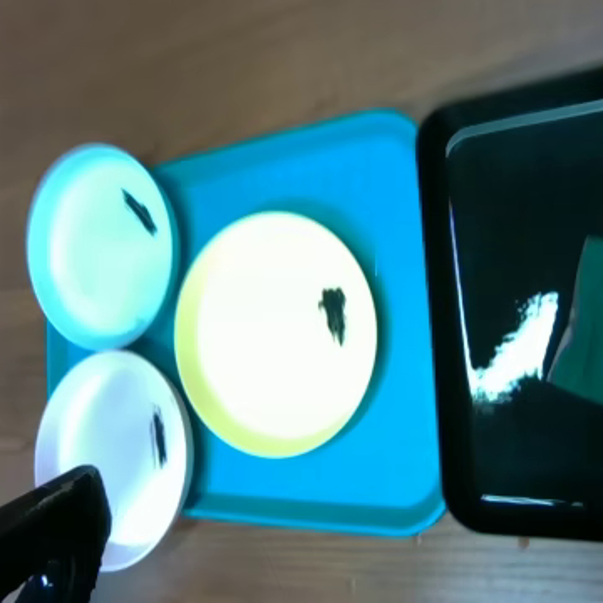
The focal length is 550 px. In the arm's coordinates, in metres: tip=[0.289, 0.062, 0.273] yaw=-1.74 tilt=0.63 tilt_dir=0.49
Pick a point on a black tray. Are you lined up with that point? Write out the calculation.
Black tray: pixel (590, 168)
Spot straight below the gripper: (542, 376)
Offset right in the image: about 0.031 m
Offset up in the image: about 0.133 m
Image right, in the arm's axes = (cos(yaw), sin(yaw)) = (cos(-1.74), sin(-1.74)) = (-0.168, -0.986)
Image up, in the arm's axes = (-sin(yaw), cos(yaw)) = (0.986, -0.168)
Move = offset right * image right + offset up * image up = 0.031 * (-0.168, -0.986) + 0.133 * (0.986, -0.168) = (0.126, -0.053) m
Target = tip + move = (0.289, 0.062) + (0.126, -0.053) = (0.415, 0.009) m
Length of the move = sqrt(0.126^2 + (-0.053)^2) = 0.137 m
Lined up (within 0.02 m)? 0.137 >= 0.02, so no
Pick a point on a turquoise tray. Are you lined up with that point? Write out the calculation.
Turquoise tray: pixel (329, 170)
Spot straight below the gripper: (542, 376)
Offset right in the image: about -0.159 m
Offset up in the image: about 0.154 m
Image right, in the arm's axes = (cos(yaw), sin(yaw)) = (cos(-1.74), sin(-1.74)) = (-0.168, -0.986)
Image up, in the arm's axes = (-sin(yaw), cos(yaw)) = (0.986, -0.168)
Move = offset right * image right + offset up * image up = -0.159 * (-0.168, -0.986) + 0.154 * (0.986, -0.168) = (0.179, 0.131) m
Target = tip + move = (0.289, 0.062) + (0.179, 0.131) = (0.468, 0.193) m
Length of the move = sqrt(0.179^2 + 0.131^2) = 0.222 m
Lined up (within 0.02 m)? 0.222 >= 0.02, so no
